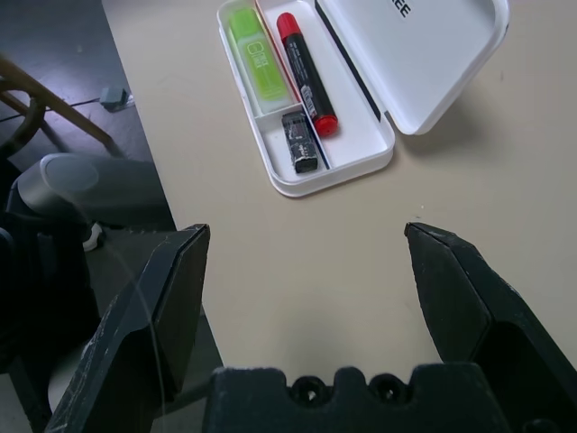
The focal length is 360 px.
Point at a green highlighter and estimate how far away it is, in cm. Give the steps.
Location: (259, 62)
Edge pixels: (244, 65), (272, 54)
Size in the image = √((272 - 244)² + (65 - 54)²) = 30 px
Actual size ≈ 2.5 cm
Depth = focal length × actual size / size in the image = 360 × 2.5 / 30 = 30.0 cm
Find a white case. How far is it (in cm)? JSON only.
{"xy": [413, 51], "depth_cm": 23.0}
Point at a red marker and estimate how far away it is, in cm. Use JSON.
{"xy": [315, 98], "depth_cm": 25.8}
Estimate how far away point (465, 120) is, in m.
0.252
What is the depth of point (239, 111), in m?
0.281
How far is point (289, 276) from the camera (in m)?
0.219
